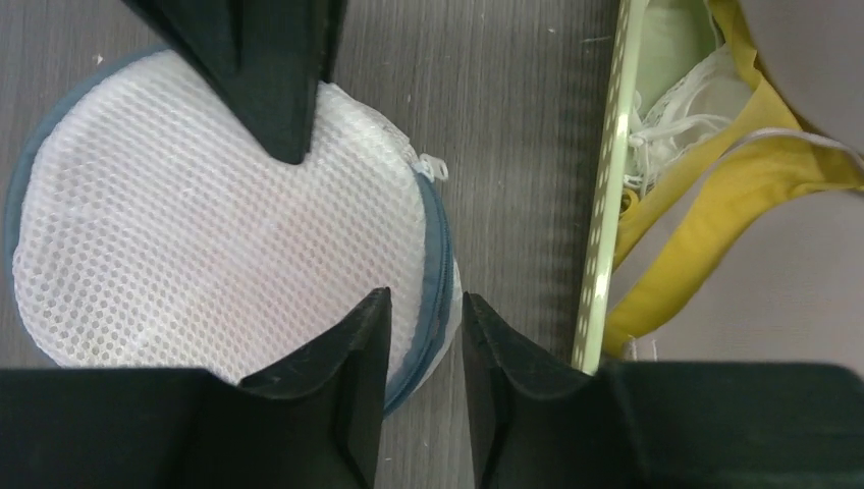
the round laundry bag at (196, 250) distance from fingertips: 86 millimetres
